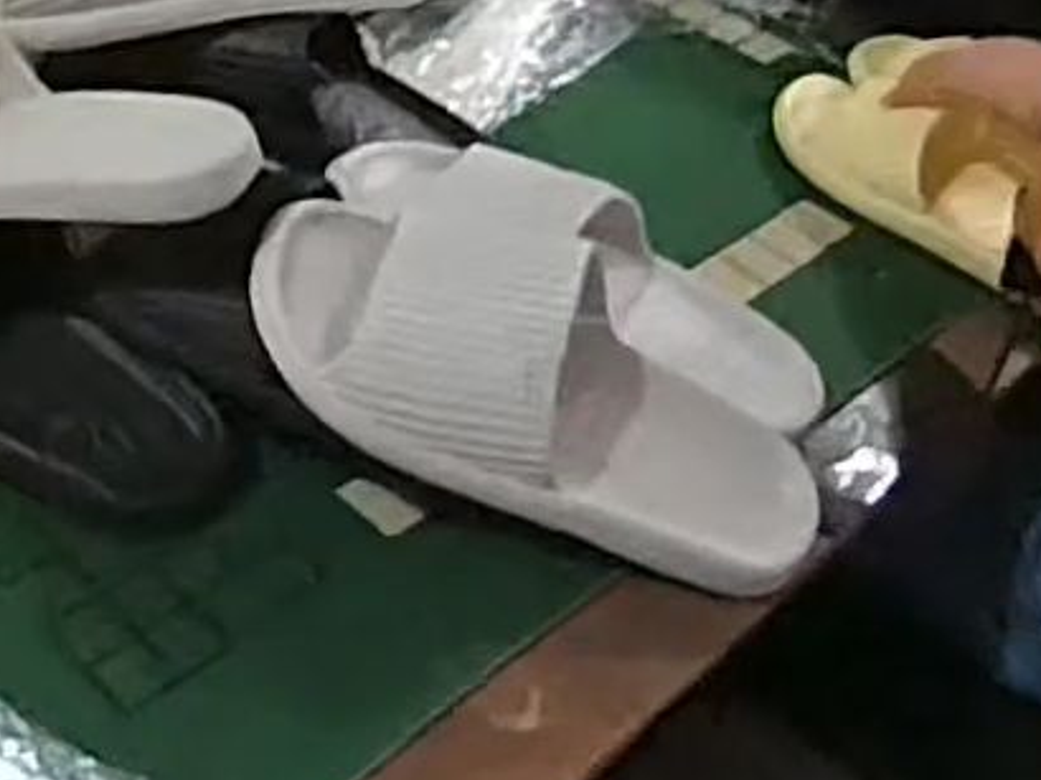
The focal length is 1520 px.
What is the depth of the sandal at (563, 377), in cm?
71.2
